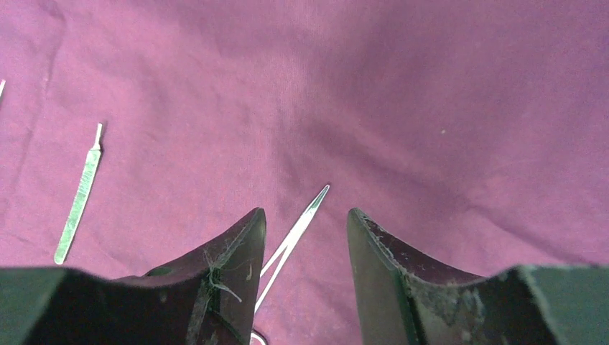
Are the camera and the scalpel handle seen at (79, 195) separated by more than 16 in?
Answer:
Nope
Give an estimate of the distance between the point at (339, 23) and the forceps seen at (294, 233). Round it.
Answer:
6 in
How far is the forceps seen at (294, 233) from me, looking through this camera? Round it.
Answer:
9 in
So how far away from us is the cloth seen at (431, 108) in this picture? Round it.
Answer:
8 in
